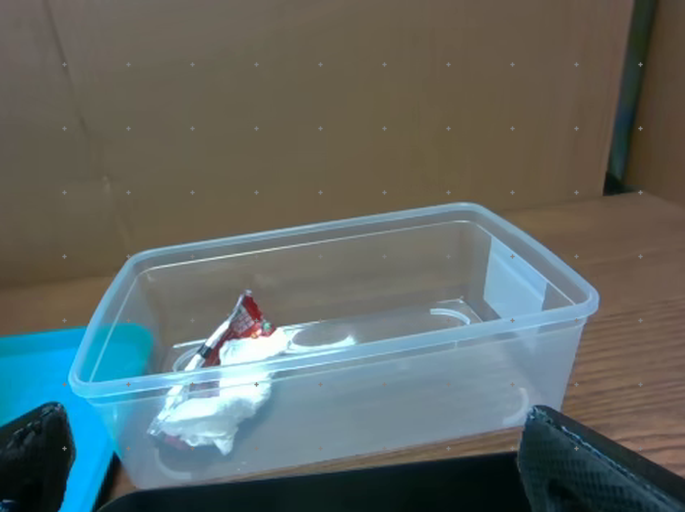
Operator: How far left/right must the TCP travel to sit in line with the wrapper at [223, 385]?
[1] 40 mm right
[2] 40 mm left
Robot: [2]
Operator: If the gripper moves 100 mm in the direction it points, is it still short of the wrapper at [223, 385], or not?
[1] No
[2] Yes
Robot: [2]
